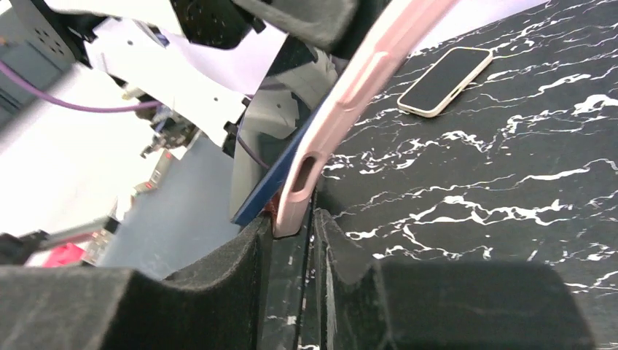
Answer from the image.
which is deeper the surface at (557, 152) or the surface at (286, 251)
A. the surface at (557, 152) B. the surface at (286, 251)
B. the surface at (286, 251)
Which sits in front relative to the camera, the surface at (353, 152) or the surface at (544, 183)?
A. the surface at (544, 183) B. the surface at (353, 152)
A. the surface at (544, 183)
Estimate depth: the surface at (498, 45).
A. 49.8 centimeters B. 76.4 centimeters
A. 49.8 centimeters
